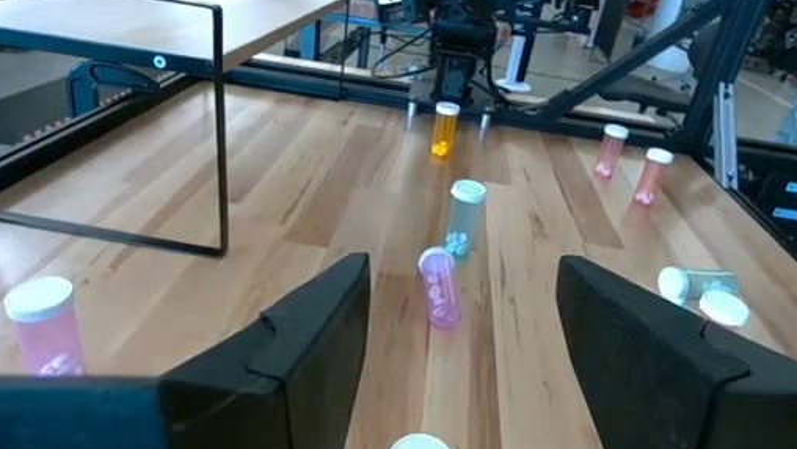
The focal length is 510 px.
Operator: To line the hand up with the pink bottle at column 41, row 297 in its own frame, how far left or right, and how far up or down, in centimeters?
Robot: The gripper should go 19.0 cm left and 7.1 cm down.
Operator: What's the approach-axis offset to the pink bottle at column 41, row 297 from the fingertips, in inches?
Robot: Approx. 4.2 in.
